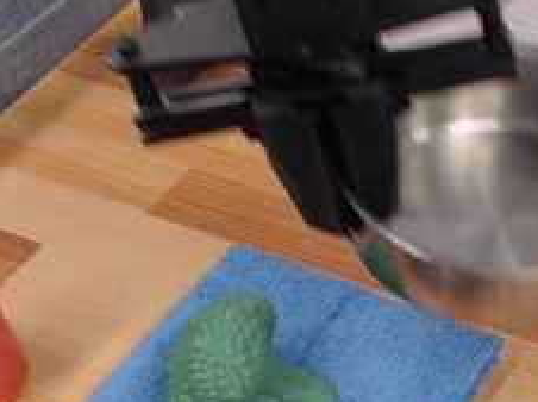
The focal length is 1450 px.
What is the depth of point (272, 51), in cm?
35.6
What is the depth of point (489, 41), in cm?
37.3
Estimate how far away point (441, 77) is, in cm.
37.7
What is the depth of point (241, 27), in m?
0.362
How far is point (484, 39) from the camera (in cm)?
37.3
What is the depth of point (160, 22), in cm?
36.9
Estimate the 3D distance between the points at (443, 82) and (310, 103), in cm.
3.5
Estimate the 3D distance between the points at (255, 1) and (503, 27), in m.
0.067
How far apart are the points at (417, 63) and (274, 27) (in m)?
0.040
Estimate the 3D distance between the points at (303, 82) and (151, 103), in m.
0.040
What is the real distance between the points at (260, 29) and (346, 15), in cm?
2.1
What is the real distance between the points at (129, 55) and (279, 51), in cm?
3.9
